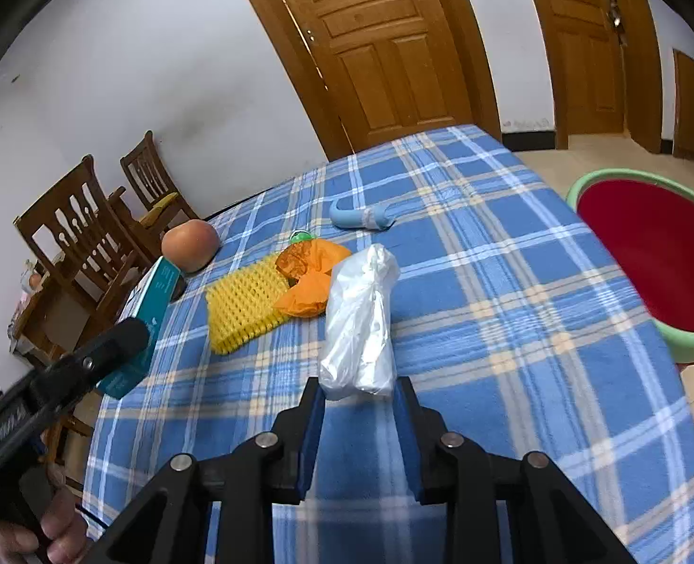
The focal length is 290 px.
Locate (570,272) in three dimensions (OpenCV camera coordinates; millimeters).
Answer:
(147, -11, 151)

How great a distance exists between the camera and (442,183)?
269mm

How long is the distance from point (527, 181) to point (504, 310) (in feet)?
0.510

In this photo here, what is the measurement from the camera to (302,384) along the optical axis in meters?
0.174

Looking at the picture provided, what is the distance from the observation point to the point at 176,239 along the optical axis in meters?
0.319

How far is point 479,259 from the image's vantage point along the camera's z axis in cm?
18.9

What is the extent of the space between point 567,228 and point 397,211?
153 millimetres

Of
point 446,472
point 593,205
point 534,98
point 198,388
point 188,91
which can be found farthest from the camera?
point 188,91

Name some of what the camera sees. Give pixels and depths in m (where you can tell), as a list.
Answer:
- crumpled clear plastic bag [361,324]
- yellow foam net [245,305]
- blue checked tablecloth [498,291]: 0.166 m
- pale blue curved tube [356,217]: 0.255 m
- orange wrapper [314,277]: 0.213 m

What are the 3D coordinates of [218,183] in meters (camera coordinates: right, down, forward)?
(-0.838, -0.657, 1.703)

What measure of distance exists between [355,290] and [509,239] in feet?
0.441

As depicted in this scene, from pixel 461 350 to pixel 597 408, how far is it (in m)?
0.086

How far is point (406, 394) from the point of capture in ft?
0.316

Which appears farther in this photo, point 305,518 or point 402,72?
point 402,72

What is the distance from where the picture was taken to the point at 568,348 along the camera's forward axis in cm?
12.2

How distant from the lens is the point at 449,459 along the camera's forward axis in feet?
0.210

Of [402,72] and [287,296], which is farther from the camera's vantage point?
[402,72]

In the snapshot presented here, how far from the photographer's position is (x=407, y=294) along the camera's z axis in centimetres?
19.3
